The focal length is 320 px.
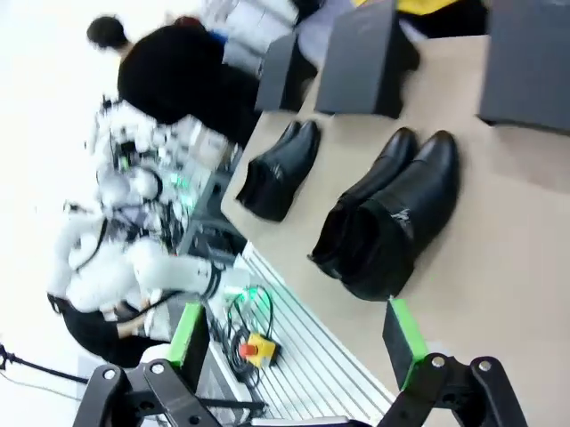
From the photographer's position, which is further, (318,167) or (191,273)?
(191,273)

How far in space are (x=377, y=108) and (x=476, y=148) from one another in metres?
0.198

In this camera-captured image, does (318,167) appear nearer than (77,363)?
Yes

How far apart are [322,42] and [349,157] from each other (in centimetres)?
300.0

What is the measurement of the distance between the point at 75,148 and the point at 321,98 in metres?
4.284

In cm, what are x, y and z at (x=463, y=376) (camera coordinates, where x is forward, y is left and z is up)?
(8.9, -6.0, -5.3)

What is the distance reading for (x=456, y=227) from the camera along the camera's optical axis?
1.309ft

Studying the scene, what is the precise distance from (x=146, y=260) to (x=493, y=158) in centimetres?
91.9

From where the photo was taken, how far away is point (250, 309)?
1.035m

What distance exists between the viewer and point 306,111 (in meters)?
0.875

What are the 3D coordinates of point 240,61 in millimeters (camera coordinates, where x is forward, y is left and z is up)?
(4473, 687, 2400)

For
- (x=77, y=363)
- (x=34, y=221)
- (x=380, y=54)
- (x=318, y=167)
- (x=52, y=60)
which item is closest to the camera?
(x=380, y=54)

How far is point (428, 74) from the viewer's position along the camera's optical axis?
1.720ft

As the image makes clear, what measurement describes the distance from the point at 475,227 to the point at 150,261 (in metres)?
0.857

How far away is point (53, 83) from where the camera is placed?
10.554 feet

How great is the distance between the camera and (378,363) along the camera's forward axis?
426 millimetres

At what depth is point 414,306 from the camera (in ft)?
1.362

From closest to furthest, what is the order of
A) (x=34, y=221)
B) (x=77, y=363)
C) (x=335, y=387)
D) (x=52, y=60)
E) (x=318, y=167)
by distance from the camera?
(x=335, y=387) < (x=318, y=167) < (x=77, y=363) < (x=52, y=60) < (x=34, y=221)

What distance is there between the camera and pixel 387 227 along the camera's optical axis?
400 mm

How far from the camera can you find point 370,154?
1.972 feet

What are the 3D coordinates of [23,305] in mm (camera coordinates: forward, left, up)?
(2615, 2897, -951)

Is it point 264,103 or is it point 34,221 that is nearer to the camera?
point 264,103

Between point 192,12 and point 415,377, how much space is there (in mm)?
4822
